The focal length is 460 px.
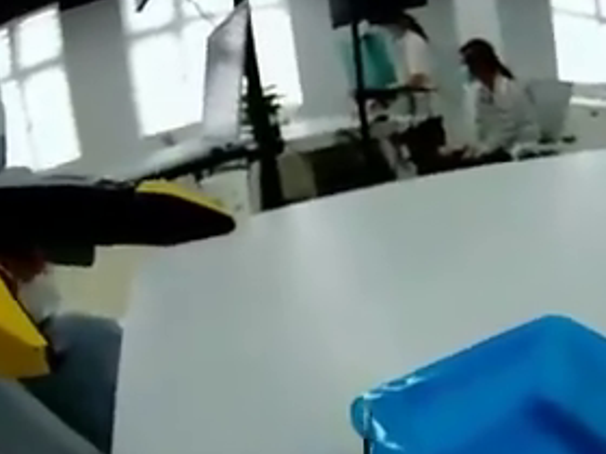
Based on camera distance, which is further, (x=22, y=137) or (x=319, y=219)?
(x=22, y=137)

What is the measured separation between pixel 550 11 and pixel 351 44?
286.8 centimetres

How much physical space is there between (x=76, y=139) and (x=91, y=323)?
3641 mm

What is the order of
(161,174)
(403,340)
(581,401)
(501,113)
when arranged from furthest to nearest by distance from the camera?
(501,113) → (161,174) → (403,340) → (581,401)

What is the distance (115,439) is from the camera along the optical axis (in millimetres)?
251

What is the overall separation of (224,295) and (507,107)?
1.90 metres

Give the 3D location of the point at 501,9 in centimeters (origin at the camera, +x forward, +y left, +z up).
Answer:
(333.5, -158.4, 193.8)

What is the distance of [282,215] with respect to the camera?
27.31 inches

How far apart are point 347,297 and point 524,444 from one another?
0.722 ft

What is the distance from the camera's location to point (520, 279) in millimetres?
357

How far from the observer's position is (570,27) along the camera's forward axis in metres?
4.33

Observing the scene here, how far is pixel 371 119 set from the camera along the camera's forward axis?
7.177 feet

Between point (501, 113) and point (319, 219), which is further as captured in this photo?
point (501, 113)

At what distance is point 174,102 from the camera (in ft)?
13.20

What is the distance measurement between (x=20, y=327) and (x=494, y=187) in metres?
0.69

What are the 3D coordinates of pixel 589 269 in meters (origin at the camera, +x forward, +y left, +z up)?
(0.353, -0.257, -0.030)

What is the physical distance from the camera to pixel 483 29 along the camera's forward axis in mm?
3566

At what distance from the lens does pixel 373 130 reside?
2107 mm

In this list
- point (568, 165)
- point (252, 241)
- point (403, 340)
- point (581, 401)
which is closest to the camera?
point (581, 401)

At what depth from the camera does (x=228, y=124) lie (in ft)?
2.58

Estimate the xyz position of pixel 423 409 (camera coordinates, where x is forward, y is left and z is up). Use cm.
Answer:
(18.0, -5.1, -7.8)

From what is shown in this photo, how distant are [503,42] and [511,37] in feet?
0.38

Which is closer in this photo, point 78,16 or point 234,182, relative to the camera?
point 234,182
